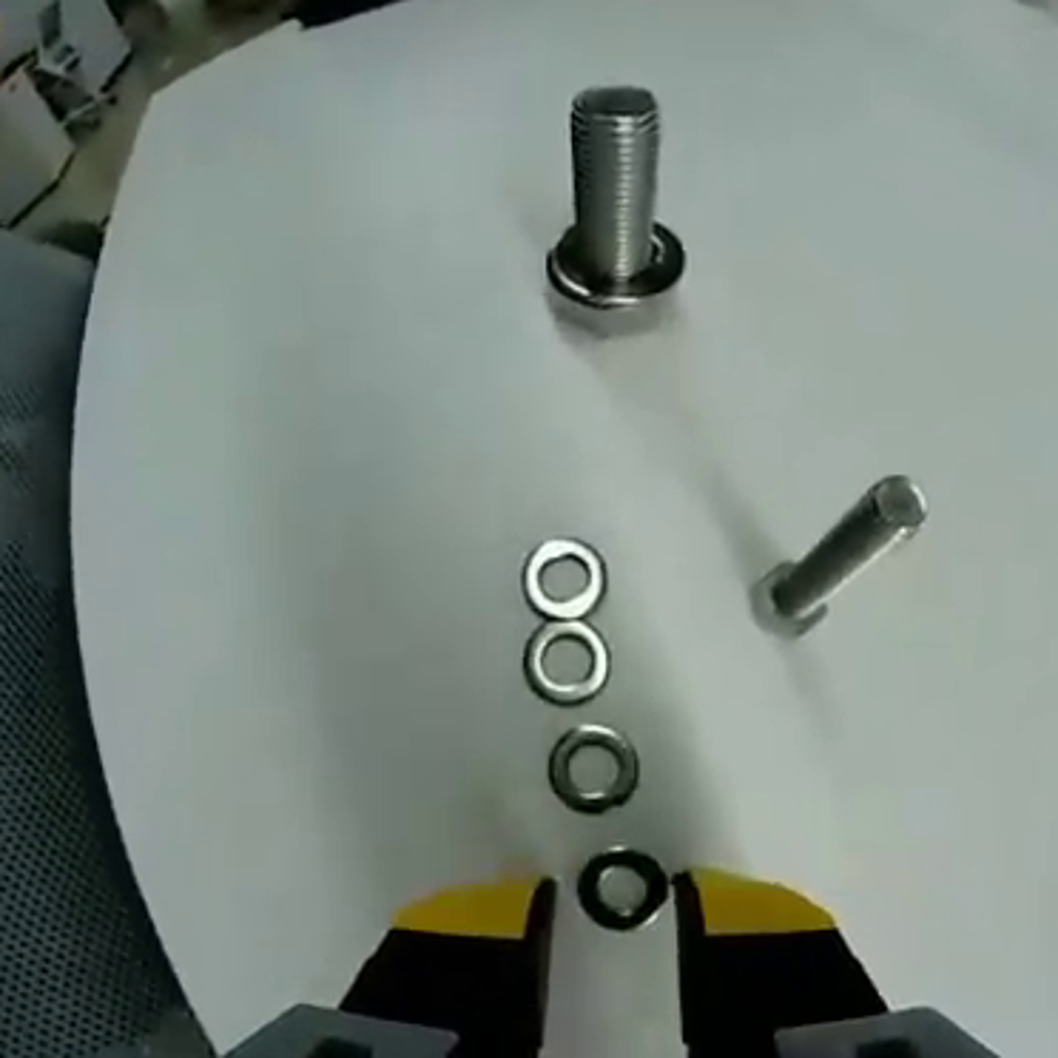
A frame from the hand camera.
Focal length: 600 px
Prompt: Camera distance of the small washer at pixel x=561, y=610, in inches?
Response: 5.4 inches, roughly.

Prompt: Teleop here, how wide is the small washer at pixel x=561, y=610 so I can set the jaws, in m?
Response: It's about 0.018 meters across.

